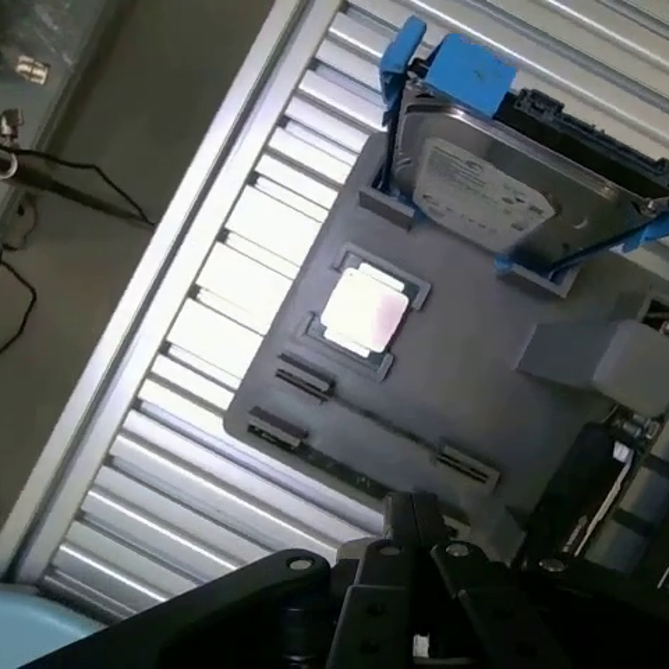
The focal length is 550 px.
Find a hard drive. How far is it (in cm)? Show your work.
Pixel: (512, 188)
Edge pixels: (400, 114), (632, 230)
Apparent size = sqrt((632 - 400)**2 + (230 - 114)**2) = 259 px
True size ~ 9.8 cm
Distance = focal length * true size / apparent size = 550 * 9.8 / 259 = 20.8 cm
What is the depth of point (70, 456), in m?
0.351
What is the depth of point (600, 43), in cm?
34.0
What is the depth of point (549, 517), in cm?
28.5
